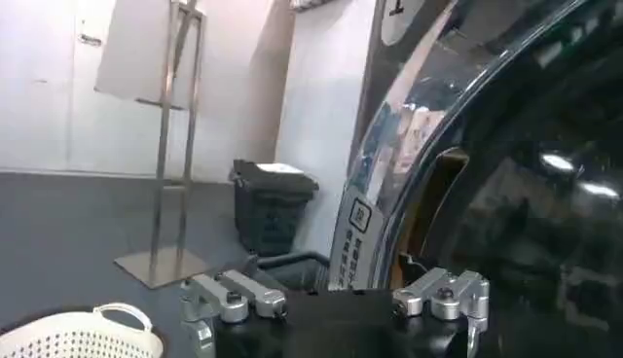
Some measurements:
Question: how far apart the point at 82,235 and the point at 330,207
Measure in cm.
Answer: The direct distance between the point at 82,235 and the point at 330,207 works out to 120 cm.

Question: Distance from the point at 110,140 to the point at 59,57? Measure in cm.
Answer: The Euclidean distance from the point at 59,57 to the point at 110,140 measures 73 cm.

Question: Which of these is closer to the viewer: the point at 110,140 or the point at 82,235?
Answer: Out of the point at 110,140 and the point at 82,235, closest to the camera is the point at 82,235.

